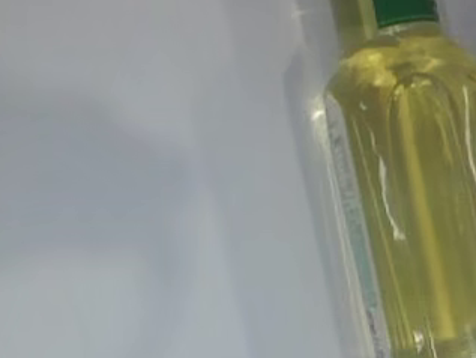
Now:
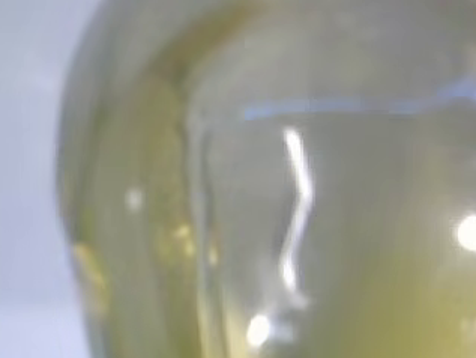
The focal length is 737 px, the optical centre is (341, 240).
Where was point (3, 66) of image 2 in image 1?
[194, 55]
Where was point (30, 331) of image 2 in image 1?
[188, 195]
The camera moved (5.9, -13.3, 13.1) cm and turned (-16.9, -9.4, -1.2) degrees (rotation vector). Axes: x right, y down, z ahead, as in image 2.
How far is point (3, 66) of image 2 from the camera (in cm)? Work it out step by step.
In image 1: (194, 55)
Lens distortion: small
Without the rotation = (194, 55) rotated by (16.9, 9.4, 1.2) degrees = (314, -199)
Disparity in x = 314 - 3 = 311 px
Pixels from centre = 314 - 341 = -27 px
Depth = (focal length × move right - pixels from centre × move ahead) / disparity = (737 × 5.9 - (-27) × 13.1) / 311 = (4348.3 - (-353.7)) / 311 = 4702 / 311 = 15.1 cm
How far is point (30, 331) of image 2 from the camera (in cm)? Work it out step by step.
In image 1: (188, 195)
Lens distortion: small
Without the rotation = (188, 195) rotated by (16.9, 9.4, 1.2) degrees = (309, -33)
Disparity in y = -33 - 331 = -364 px
Pixels from centre = -33 - 240 = -273 px
Depth = (focal length × move down - pixels from centre × move ahead) / disparity = (737 × (-13.3) - (-273) × 13.1) / (-364) = (-9802.1 - (-3576.3)) / (-364) = -6225.8 / (-364) = 17.1 cm
